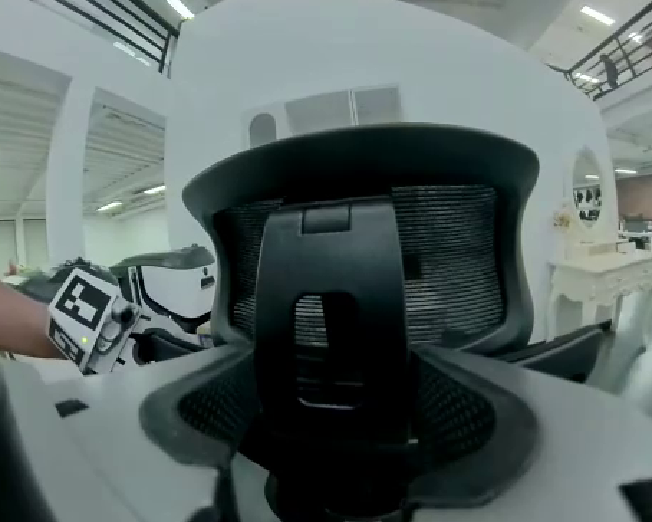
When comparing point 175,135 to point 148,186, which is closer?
point 175,135

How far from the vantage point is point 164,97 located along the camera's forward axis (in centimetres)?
150.4

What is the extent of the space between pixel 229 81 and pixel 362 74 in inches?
42.73

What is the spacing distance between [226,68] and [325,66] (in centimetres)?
92.5

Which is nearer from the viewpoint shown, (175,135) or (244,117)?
(244,117)

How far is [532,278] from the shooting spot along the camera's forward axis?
3.781 feet

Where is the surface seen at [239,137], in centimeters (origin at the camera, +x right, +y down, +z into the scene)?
(-63.7, -88.1, 136.1)

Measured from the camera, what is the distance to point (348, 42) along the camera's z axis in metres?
1.02

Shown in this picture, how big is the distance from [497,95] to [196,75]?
246.4cm

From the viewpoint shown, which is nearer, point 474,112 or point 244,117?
point 474,112

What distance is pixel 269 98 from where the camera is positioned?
1.24 meters

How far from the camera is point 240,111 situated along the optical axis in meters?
1.32

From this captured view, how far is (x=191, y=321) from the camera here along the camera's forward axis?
45.73 inches

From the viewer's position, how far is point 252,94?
4.167 feet

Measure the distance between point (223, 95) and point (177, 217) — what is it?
1099mm

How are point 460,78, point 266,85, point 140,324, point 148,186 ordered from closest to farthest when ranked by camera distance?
1. point 140,324
2. point 460,78
3. point 266,85
4. point 148,186

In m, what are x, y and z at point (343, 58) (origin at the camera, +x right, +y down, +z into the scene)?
(0.106, -1.294, 1.049)

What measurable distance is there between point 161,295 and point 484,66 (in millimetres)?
2481

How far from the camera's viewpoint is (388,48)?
978 millimetres

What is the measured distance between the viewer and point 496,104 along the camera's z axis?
3.030ft

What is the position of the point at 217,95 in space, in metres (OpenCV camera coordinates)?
(-0.899, -1.320, 1.370)

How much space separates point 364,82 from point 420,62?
0.40 m

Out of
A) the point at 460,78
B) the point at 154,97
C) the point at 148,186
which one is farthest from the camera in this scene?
the point at 148,186
